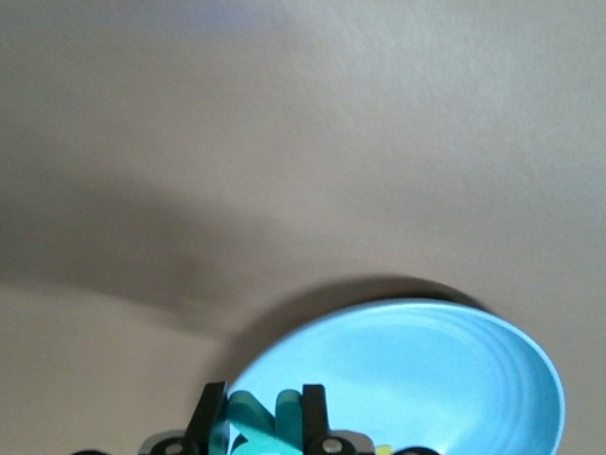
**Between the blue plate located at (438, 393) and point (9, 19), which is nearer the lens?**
Pretty sure it's point (9, 19).

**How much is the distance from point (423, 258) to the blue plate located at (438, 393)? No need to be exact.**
I get 9 cm.

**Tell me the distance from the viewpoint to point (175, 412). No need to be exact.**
Somewhere near 25 cm.

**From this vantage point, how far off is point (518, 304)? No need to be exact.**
Looks like 25 cm.

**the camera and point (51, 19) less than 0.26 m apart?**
Yes.

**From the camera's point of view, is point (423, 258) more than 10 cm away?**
Yes.

